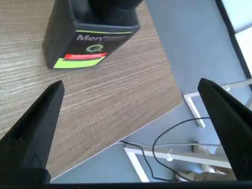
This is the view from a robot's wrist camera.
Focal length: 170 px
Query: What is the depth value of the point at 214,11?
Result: Depth: 2.6 m.
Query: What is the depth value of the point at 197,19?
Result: Depth: 2.3 m.
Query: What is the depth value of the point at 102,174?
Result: Depth: 1.2 m.
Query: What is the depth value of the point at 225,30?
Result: Depth: 2.7 m.
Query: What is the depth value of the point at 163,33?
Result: Depth: 1.9 m.
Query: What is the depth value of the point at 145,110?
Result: Depth: 0.3 m.
